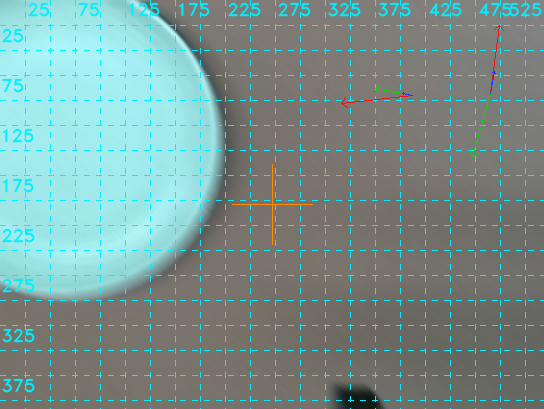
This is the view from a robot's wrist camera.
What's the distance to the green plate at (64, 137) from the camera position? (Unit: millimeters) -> about 515 mm
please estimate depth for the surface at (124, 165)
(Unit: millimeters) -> about 522 mm
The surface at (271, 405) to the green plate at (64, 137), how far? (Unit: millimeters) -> about 227 mm
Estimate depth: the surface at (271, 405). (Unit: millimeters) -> about 576 mm
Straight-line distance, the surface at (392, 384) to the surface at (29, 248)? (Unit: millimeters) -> about 257 mm
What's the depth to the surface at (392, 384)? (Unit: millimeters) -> about 578 mm
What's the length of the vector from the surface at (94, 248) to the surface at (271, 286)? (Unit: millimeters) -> about 118 mm
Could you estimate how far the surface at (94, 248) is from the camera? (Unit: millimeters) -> about 534 mm
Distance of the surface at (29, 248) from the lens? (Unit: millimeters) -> about 530 mm
